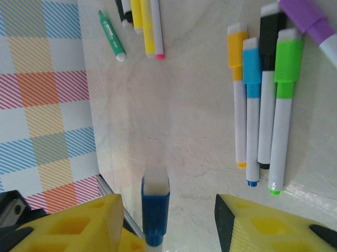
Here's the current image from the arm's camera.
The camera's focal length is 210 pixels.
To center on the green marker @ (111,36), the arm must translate left.
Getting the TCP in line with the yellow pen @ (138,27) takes 3.8 centimetres to the left and 7.1 centimetres up.
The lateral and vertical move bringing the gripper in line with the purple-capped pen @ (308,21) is 7.5 centimetres to the right and 7.5 centimetres up.
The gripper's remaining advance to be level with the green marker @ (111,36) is 30.4 centimetres.
